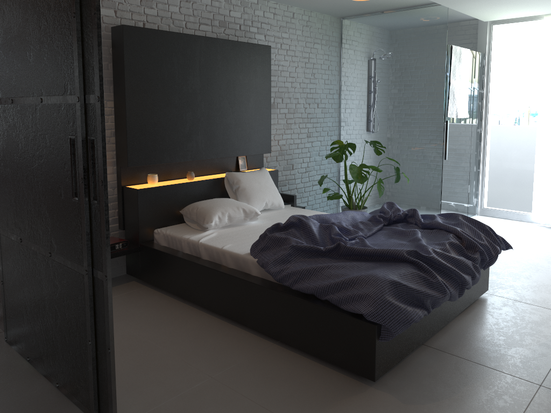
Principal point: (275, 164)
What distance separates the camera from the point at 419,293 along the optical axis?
251 centimetres

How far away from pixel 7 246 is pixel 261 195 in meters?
2.17

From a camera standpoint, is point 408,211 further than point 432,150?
No

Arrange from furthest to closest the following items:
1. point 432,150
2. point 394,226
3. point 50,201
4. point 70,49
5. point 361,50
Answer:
point 361,50
point 432,150
point 394,226
point 50,201
point 70,49

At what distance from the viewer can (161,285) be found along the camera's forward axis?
11.9ft

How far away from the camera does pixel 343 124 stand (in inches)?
244

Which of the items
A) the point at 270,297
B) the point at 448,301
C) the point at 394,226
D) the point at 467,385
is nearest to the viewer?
the point at 467,385

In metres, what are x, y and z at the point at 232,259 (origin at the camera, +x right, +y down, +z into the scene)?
(-0.29, 0.64, 3.19)

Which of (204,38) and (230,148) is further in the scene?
(230,148)

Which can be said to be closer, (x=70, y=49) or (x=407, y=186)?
(x=70, y=49)

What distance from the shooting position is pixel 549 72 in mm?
5517

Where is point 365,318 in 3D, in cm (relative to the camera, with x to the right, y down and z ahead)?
(46, 79, 243)

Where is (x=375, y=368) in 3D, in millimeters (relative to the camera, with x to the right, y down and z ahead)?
(503, 1025, 2381)

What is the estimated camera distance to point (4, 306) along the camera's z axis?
9.24ft

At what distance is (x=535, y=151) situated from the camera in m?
5.71

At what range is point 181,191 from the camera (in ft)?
13.3

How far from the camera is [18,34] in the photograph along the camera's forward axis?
2.33m

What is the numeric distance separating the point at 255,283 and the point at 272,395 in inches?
28.4

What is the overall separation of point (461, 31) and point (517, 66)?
0.88 meters

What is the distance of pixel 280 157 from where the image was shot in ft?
17.8

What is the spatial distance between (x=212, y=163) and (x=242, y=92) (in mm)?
745

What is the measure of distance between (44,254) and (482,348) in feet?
8.13

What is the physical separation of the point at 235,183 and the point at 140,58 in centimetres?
135
